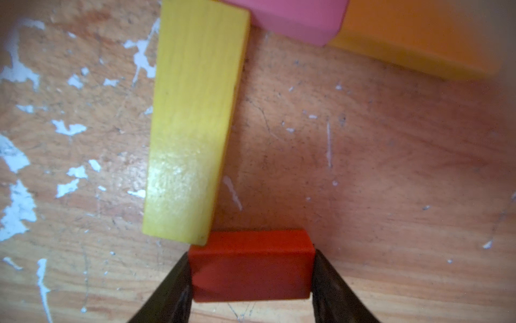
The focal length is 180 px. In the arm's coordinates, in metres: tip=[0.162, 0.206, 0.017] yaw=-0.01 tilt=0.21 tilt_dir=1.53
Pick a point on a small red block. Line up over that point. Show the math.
Small red block: pixel (251, 252)
Where the gripper would land: (254, 262)
Gap right in the picture ~ -0.002 m
Gap up in the picture ~ 0.013 m
Picture right, in the arm's axes = (cos(yaw), sin(yaw)) = (cos(-0.01), sin(-0.01)) = (1.000, -0.010)
Picture up, in the arm's axes = (-sin(yaw), cos(yaw)) = (0.010, 1.000)
Move = gap right * picture right + gap up * picture up = -0.002 * (1.000, -0.010) + 0.013 * (0.010, 1.000) = (-0.002, 0.013) m
Target = tip + move = (0.162, 0.206) + (-0.002, 0.013) = (0.160, 0.219) m
Distance to move = sqrt((-0.002)**2 + 0.013**2) = 0.013 m
Lined up before moving (within 0.02 m)? 0.013 < 0.02, so yes
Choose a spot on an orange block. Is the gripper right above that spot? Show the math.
Orange block: pixel (418, 36)
Where the gripper would land: (254, 262)
Gap right in the picture ~ 0.058 m
Gap up in the picture ~ 0.096 m
Picture right, in the arm's axes = (cos(yaw), sin(yaw)) = (cos(-0.01), sin(-0.01)) = (1.000, -0.010)
Picture up, in the arm's axes = (-sin(yaw), cos(yaw)) = (0.010, 1.000)
Move = gap right * picture right + gap up * picture up = 0.058 * (1.000, -0.010) + 0.096 * (0.010, 1.000) = (0.059, 0.095) m
Target = tip + move = (0.162, 0.206) + (0.059, 0.095) = (0.221, 0.301) m
Distance to move = sqrt(0.059**2 + 0.095**2) = 0.112 m
Lined up (within 0.02 m)? 0.112 >= 0.02, so no
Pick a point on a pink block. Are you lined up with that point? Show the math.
Pink block: pixel (293, 17)
Where the gripper would land: (254, 262)
Gap right in the picture ~ 0.013 m
Gap up in the picture ~ 0.101 m
Picture right, in the arm's axes = (cos(yaw), sin(yaw)) = (cos(-0.01), sin(-0.01)) = (1.000, -0.010)
Picture up, in the arm's axes = (-sin(yaw), cos(yaw)) = (0.010, 1.000)
Move = gap right * picture right + gap up * picture up = 0.013 * (1.000, -0.010) + 0.101 * (0.010, 1.000) = (0.014, 0.101) m
Target = tip + move = (0.162, 0.206) + (0.014, 0.101) = (0.176, 0.307) m
Distance to move = sqrt(0.014**2 + 0.101**2) = 0.102 m
Lined up (within 0.02 m)? 0.102 >= 0.02, so no
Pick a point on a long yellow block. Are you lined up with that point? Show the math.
Long yellow block: pixel (192, 126)
Where the gripper would land: (254, 262)
Gap right in the picture ~ -0.026 m
Gap up in the picture ~ 0.066 m
Picture right, in the arm's axes = (cos(yaw), sin(yaw)) = (cos(-0.01), sin(-0.01)) = (1.000, -0.010)
Picture up, in the arm's axes = (-sin(yaw), cos(yaw)) = (0.010, 1.000)
Move = gap right * picture right + gap up * picture up = -0.026 * (1.000, -0.010) + 0.066 * (0.010, 1.000) = (-0.025, 0.066) m
Target = tip + move = (0.162, 0.206) + (-0.025, 0.066) = (0.137, 0.272) m
Distance to move = sqrt((-0.025)**2 + 0.066**2) = 0.071 m
Lined up (within 0.02 m)? 0.071 >= 0.02, so no
